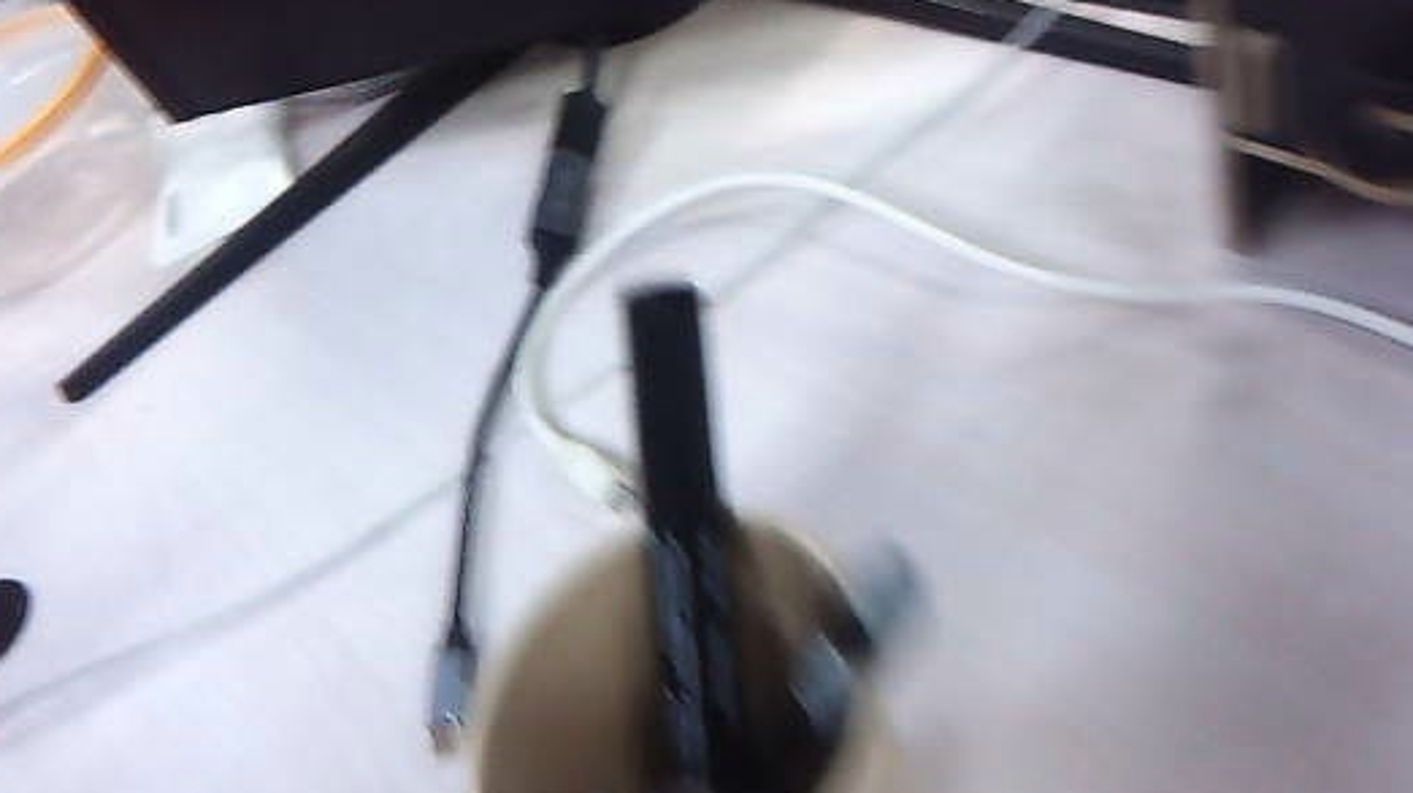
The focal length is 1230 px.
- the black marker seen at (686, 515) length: 86 millimeters.
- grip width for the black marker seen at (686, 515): 15 millimeters.
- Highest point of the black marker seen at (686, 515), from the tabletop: 136 millimeters.
